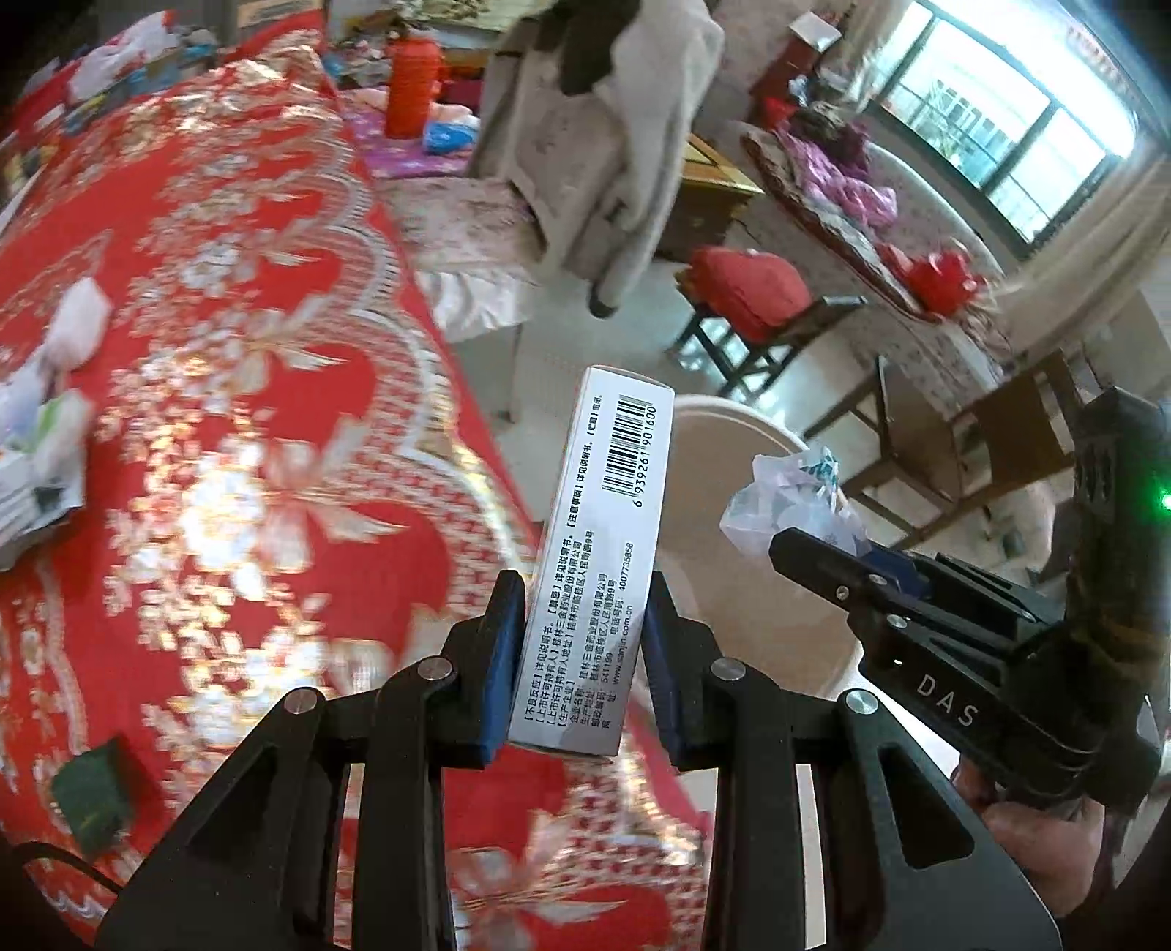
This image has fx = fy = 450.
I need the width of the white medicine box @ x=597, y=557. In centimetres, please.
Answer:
Roughly 2.6 centimeters.
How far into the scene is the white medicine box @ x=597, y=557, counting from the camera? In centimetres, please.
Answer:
The white medicine box @ x=597, y=557 sits about 10.3 centimeters away.
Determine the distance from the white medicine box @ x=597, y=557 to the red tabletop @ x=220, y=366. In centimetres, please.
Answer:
I get 24.0 centimeters.
